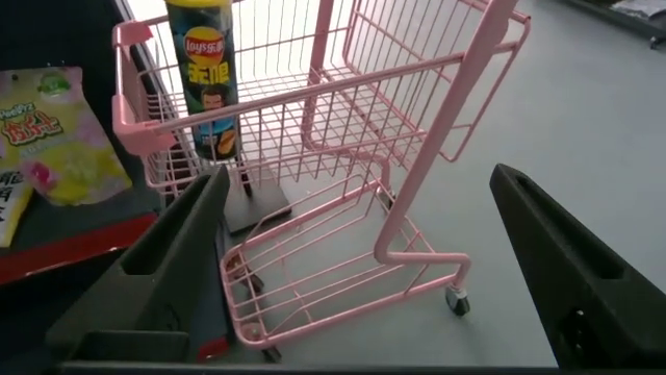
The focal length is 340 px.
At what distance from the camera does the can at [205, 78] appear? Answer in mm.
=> about 385 millimetres
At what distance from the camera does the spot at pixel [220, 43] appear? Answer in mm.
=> about 368 millimetres
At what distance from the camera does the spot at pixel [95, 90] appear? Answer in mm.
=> about 653 millimetres
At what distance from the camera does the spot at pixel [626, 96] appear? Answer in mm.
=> about 1758 millimetres
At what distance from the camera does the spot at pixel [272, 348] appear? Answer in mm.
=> about 862 millimetres
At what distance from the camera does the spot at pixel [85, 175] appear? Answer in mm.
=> about 518 millimetres
